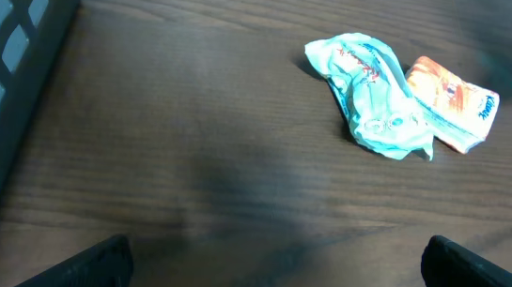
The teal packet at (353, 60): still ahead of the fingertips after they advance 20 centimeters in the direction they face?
nope
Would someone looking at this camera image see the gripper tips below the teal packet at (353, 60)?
yep
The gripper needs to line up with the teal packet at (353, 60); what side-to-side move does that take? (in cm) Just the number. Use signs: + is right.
6.0
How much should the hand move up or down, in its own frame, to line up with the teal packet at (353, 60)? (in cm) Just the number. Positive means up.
3.0
